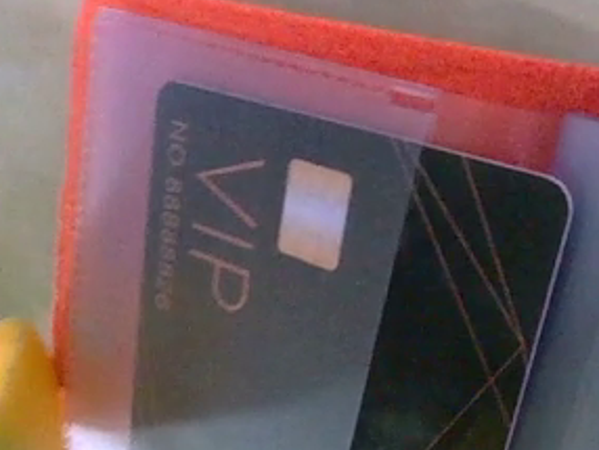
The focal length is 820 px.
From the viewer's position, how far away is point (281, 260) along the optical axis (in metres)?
0.10

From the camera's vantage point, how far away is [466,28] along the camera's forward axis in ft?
0.30

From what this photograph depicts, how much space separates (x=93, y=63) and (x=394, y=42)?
4.9cm

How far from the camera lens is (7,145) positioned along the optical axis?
137mm

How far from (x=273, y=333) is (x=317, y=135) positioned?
2.7 cm

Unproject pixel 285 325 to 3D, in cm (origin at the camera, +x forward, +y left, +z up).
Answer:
(10.5, 0.2, -1.3)

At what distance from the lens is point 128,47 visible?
116 mm

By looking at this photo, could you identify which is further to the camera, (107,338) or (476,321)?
(107,338)

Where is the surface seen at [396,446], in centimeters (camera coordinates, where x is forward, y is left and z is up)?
(9.8, -1.2, -2.7)

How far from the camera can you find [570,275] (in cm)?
8.4

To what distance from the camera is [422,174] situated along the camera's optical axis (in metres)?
0.09

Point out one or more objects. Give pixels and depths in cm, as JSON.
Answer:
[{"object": "black credit card", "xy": [474, 338], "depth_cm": 9.1}, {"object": "orange-red card holder", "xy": [325, 36], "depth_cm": 9.8}]

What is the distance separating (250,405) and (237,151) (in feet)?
0.11

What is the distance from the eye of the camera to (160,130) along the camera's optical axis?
114 mm

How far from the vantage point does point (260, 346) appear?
108 mm

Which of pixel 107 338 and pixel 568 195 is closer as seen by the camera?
pixel 568 195

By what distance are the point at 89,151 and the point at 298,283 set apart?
42 millimetres

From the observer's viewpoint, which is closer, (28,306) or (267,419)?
(267,419)
